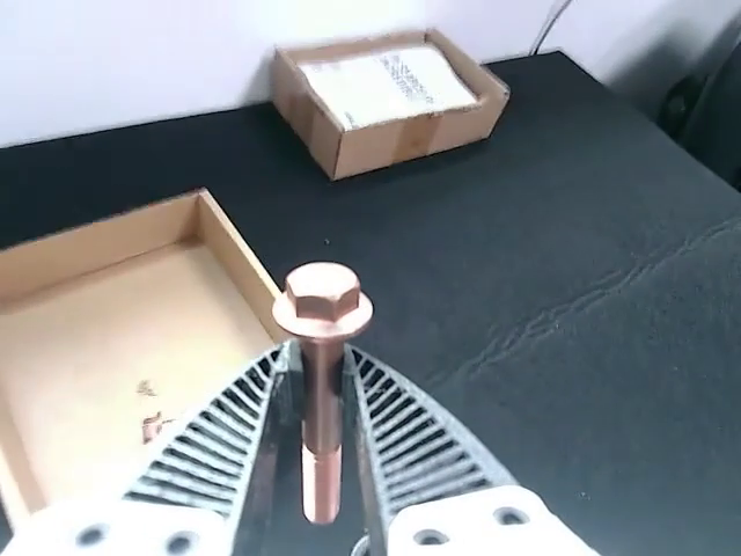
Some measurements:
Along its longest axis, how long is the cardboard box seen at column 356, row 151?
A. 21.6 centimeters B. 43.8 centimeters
A
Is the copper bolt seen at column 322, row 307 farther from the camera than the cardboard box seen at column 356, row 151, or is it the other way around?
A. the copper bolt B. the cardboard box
B
